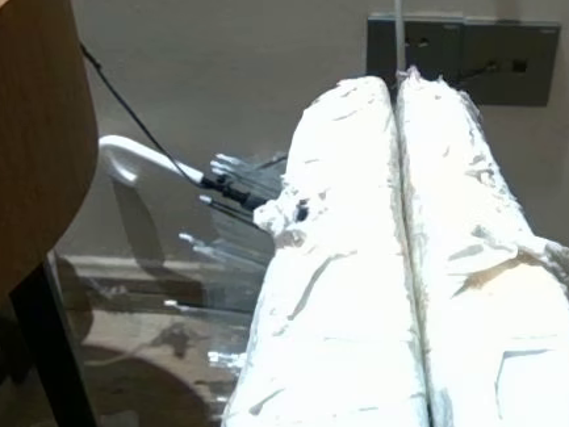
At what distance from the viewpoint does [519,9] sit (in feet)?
2.457

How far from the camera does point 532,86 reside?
795 millimetres

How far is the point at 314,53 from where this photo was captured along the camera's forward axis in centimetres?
80.1

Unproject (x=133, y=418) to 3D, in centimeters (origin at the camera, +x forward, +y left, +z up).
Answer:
(92.2, 16.2, -21.6)

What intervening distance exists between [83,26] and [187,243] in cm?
28.1

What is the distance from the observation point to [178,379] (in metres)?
0.956

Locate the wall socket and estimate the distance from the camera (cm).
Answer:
[461, 61], 78.4 cm

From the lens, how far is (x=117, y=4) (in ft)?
2.579

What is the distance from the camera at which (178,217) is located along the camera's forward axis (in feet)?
3.099

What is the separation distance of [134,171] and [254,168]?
13.0 cm

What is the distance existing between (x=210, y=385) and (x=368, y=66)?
0.394m

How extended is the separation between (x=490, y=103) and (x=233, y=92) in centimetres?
25.5

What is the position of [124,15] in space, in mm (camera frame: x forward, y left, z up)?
(792, 153, 189)

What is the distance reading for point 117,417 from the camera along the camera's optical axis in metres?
0.928

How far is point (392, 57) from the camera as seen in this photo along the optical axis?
2.613 ft
